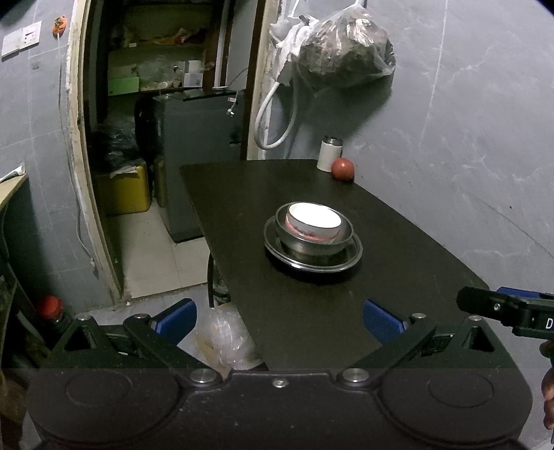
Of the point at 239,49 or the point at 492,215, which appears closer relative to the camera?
the point at 492,215

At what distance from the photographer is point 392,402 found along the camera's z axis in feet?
0.15

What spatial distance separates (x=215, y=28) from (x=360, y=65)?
1735 millimetres

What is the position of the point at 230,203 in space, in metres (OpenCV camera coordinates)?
(-0.110, -0.073, 0.554)

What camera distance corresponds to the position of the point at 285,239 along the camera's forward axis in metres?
0.39

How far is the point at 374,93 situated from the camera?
0.62 m

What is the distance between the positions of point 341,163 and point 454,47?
0.48 metres

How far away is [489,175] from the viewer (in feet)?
1.31

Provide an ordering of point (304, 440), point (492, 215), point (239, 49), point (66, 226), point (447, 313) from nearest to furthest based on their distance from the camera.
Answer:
point (304, 440) < point (447, 313) < point (492, 215) < point (66, 226) < point (239, 49)

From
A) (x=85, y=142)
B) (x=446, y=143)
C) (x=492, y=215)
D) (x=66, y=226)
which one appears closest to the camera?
(x=492, y=215)

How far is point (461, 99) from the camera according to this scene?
408 millimetres

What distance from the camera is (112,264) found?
105.4 cm

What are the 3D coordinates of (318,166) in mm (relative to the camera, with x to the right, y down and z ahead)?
(123, -228, 819)

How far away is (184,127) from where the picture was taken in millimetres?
1169

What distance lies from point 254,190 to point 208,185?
11.6 centimetres

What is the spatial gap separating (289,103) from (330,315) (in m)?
0.88

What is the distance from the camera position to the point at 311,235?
1.254ft

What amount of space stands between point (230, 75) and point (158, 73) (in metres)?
0.60

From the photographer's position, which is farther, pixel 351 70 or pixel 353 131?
pixel 353 131

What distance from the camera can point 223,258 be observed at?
0.40 meters

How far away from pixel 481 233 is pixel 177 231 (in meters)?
1.55

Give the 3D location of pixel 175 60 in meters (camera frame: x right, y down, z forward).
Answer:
(-0.852, -1.416, 1.597)

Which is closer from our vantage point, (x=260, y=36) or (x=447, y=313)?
(x=447, y=313)
